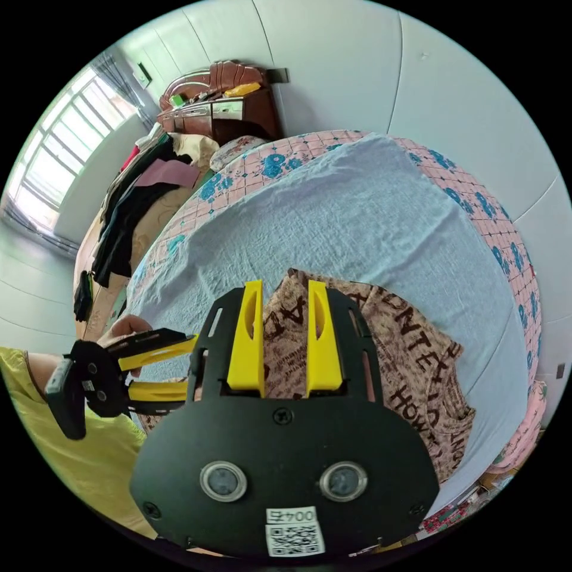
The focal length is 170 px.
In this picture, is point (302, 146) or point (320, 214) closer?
point (320, 214)

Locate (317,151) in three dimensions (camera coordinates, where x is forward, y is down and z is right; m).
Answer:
(0.311, -0.325, 0.074)

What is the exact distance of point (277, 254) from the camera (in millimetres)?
260

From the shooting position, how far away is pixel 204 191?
1.112 feet

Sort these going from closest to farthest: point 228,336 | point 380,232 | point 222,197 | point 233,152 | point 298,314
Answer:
point 228,336, point 298,314, point 380,232, point 222,197, point 233,152

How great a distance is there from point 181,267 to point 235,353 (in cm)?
27.7

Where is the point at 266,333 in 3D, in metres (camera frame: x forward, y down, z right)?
(0.198, 0.057, -0.025)

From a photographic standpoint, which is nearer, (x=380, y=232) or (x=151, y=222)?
(x=380, y=232)

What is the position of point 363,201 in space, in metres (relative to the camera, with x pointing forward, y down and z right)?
(0.258, -0.156, 0.140)

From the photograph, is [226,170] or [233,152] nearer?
[226,170]

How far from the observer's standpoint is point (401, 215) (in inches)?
9.48

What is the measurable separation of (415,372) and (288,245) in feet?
0.925

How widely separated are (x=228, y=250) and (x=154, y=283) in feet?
0.596

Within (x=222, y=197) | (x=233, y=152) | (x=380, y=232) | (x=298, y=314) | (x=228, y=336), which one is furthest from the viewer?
(x=233, y=152)

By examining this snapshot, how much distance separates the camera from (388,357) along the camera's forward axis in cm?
19.2

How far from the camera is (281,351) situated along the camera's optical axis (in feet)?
0.637

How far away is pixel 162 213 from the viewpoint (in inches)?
33.45

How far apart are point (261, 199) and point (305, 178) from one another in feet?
0.308

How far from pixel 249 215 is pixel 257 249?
7.0cm

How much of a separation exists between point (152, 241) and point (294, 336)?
1203 millimetres

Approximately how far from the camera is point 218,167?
73.7 cm

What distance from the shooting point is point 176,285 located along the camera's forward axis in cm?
27.4

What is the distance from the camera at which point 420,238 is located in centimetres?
22.6
